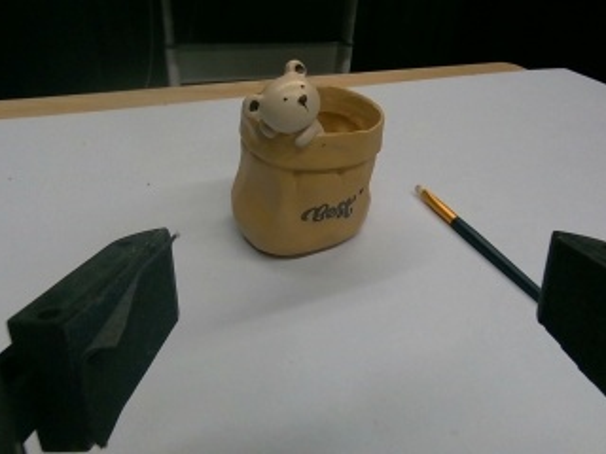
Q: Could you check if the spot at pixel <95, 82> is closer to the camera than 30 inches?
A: no
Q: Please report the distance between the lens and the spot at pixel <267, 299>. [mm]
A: It's 214 millimeters away.
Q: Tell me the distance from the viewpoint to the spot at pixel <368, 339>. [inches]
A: The spot at pixel <368, 339> sits about 7.8 inches away.
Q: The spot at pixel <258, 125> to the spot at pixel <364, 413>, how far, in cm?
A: approx 13.7 centimeters
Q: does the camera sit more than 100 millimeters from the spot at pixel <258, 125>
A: yes
